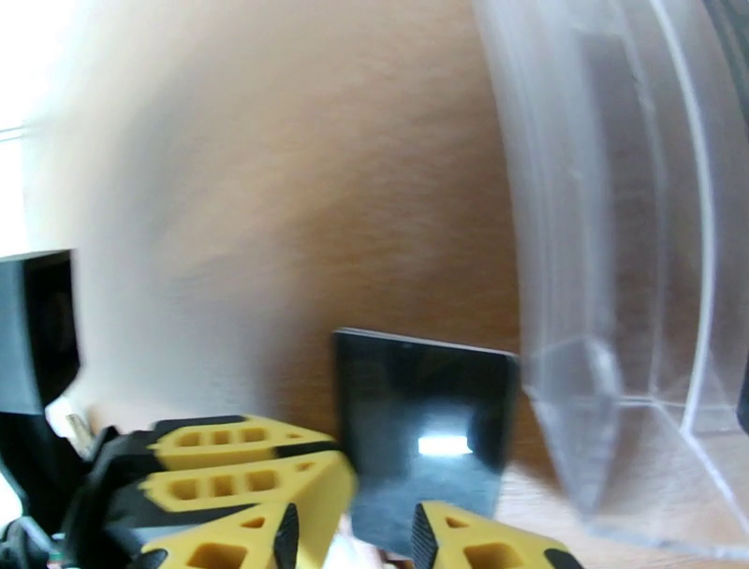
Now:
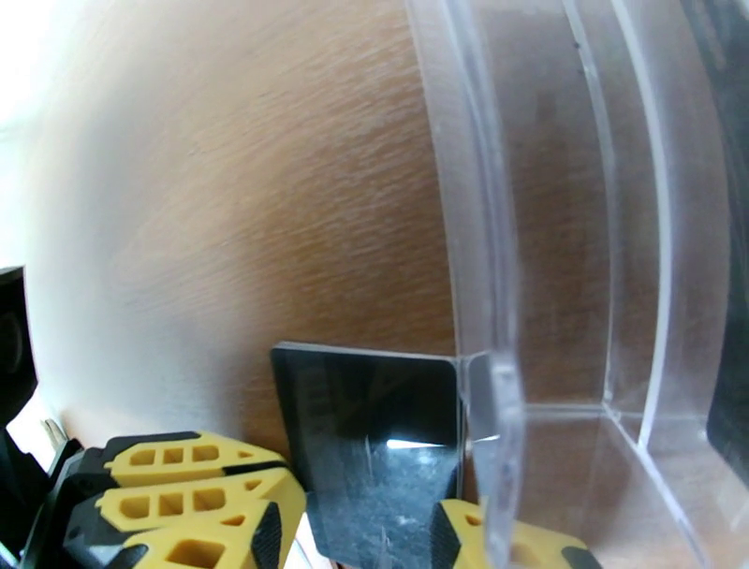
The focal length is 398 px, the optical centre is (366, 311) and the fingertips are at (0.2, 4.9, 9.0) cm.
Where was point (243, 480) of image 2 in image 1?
[294, 462]
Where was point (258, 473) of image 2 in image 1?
[309, 455]
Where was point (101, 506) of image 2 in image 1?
[146, 489]
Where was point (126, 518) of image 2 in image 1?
[177, 499]
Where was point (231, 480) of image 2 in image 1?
[282, 462]
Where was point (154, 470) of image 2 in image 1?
[204, 450]
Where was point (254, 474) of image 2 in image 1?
[304, 456]
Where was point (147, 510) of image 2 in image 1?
[198, 492]
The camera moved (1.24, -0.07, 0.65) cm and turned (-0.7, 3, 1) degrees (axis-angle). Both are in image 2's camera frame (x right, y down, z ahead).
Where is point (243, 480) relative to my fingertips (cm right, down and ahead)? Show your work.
Same point in image 1: (294, 462)
Lens distortion: too large to triangulate
Estimated depth ≈ 10.0 cm
Right of the camera ≈ -3.4 cm
Down from the camera ≈ 4.8 cm
Offset = (right, down, depth) − fingertips = (-3.4, 4.8, 10.0) − (0.2, 4.9, 9.0) = (-3.6, -0.1, 1.0) cm
Between the fingers? maybe
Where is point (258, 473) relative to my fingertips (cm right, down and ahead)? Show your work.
Same point in image 1: (309, 455)
Lens distortion: too large to triangulate
Estimated depth ≈ 10.7 cm
Right of the camera ≈ -3.2 cm
Down from the camera ≈ 4.8 cm
Offset = (right, down, depth) − fingertips = (-3.2, 4.8, 10.7) − (0.2, 4.9, 9.0) = (-3.4, -0.1, 1.7) cm
Between the fingers? no
